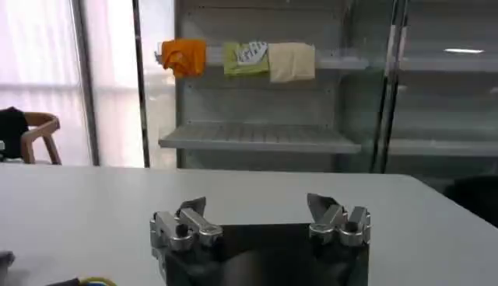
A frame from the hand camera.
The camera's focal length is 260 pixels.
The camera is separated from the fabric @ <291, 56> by 106 cm.
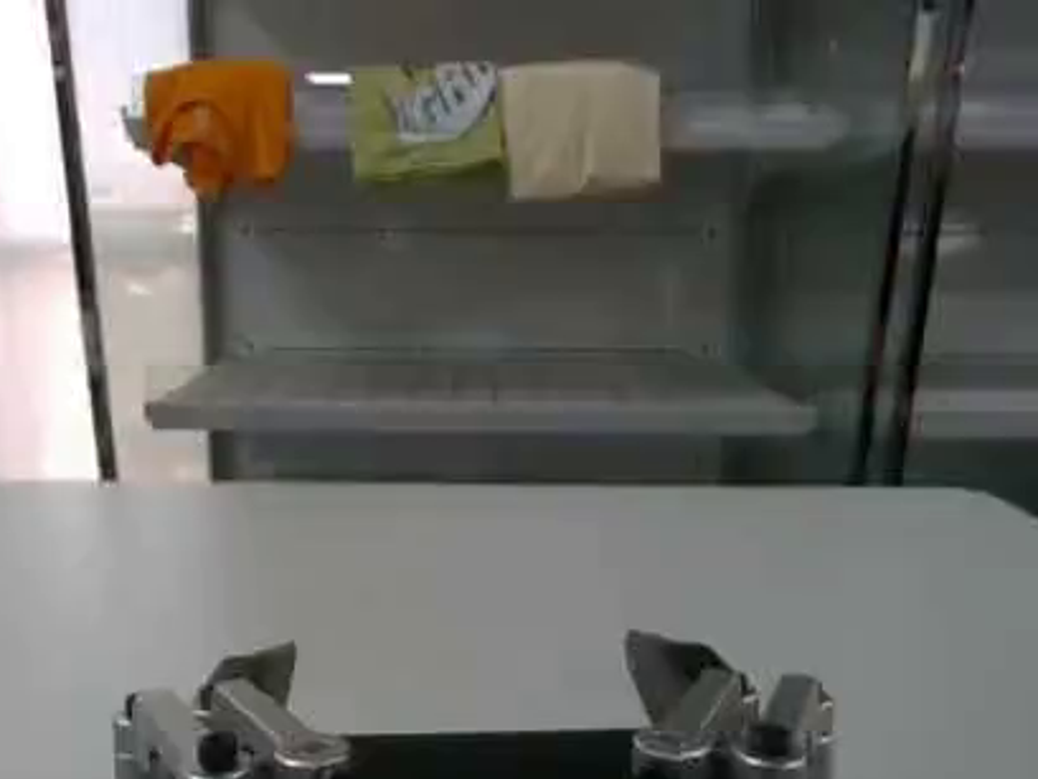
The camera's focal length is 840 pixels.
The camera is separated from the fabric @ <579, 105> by 102 cm.
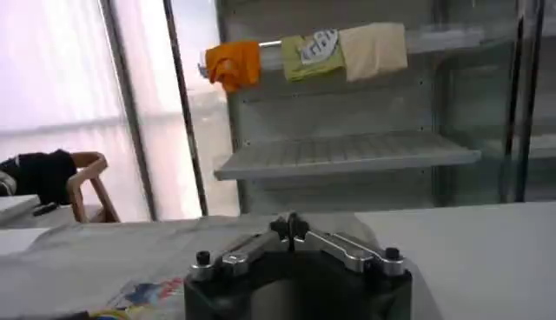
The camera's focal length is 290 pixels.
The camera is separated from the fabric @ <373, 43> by 88 cm.
